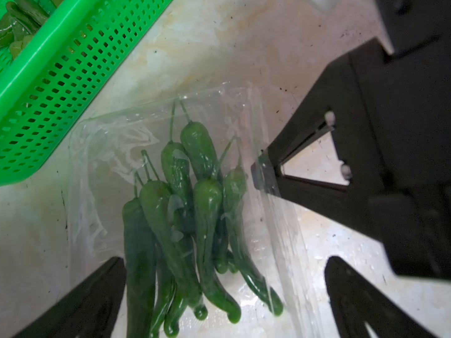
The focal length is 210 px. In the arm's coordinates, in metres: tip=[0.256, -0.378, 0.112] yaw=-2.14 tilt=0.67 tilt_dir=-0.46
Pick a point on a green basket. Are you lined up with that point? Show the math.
Green basket: pixel (1, 109)
Going straight down, the gripper lands at: (233, 230)
Gap right in the picture ≈ -0.138 m
Gap up in the picture ≈ 0.080 m
Picture right, in the arm's axes = (cos(yaw), sin(yaw)) = (cos(-2.14), sin(-2.14)) = (-0.539, -0.842)
Picture up, in the arm's axes = (-sin(yaw), cos(yaw)) = (0.842, -0.539)
Move = gap right × picture right + gap up × picture up = -0.138 × (-0.539, -0.842) + 0.080 × (0.842, -0.539) = (0.142, 0.073) m
New position = tip + move = (0.256, -0.378) + (0.142, 0.073) = (0.398, -0.305) m
Distance to move = √(0.142² + 0.073²) = 0.160 m
Lined up (within 0.02 m)? 0.160 ≥ 0.02, so no
